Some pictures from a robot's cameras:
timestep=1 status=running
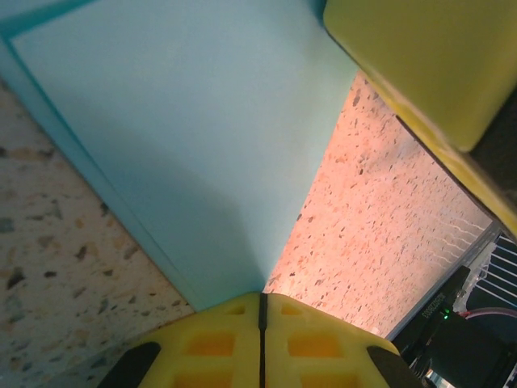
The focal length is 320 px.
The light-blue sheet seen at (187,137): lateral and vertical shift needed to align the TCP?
Left: 0.5 inches and up: 2.2 inches

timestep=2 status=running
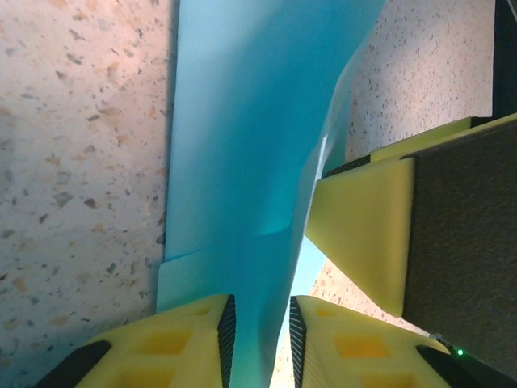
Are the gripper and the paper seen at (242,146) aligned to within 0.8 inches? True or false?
False

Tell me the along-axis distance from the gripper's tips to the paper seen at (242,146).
1.1 inches

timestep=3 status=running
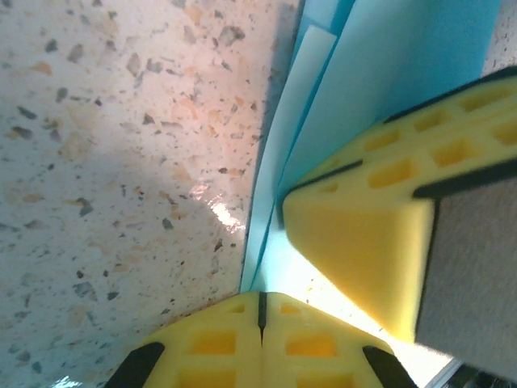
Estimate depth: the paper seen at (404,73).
3.9 inches

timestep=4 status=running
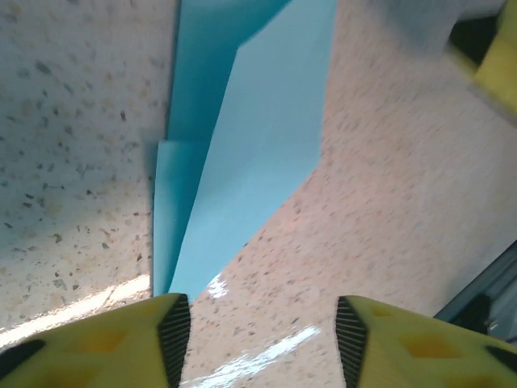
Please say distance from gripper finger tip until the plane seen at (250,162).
3.4 inches

